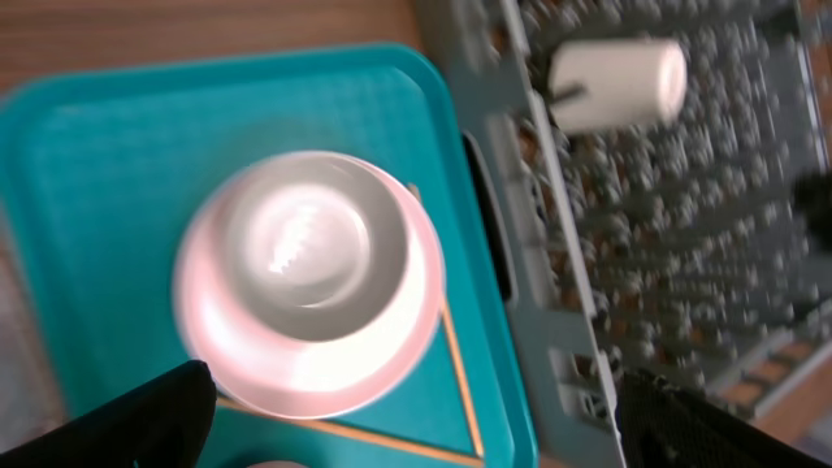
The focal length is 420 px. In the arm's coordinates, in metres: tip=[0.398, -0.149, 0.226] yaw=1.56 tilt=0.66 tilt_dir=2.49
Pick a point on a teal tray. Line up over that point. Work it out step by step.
Teal tray: at (125, 141)
Where the gripper would land: (281, 300)
Error right in the image ≈ -0.098 m
Error up in the image ≈ 0.104 m
Image right, in the arm's axes = (cos(yaw), sin(yaw)) = (cos(1.56), sin(1.56)) = (0.011, 1.000)
Image up, in the arm's axes = (-sin(yaw), cos(yaw)) = (-1.000, 0.011)
Move = error right * image right + error up * image up = -0.098 * (0.011, 1.000) + 0.104 * (-1.000, 0.011) = (-0.105, -0.097) m
Target = tip + move = (0.398, -0.149) + (-0.105, -0.097) = (0.293, -0.246) m
Distance to move = sqrt((-0.105)^2 + (-0.097)^2) = 0.143 m
Lined up to begin with (within 0.02 m)? 0.143 >= 0.02, so no
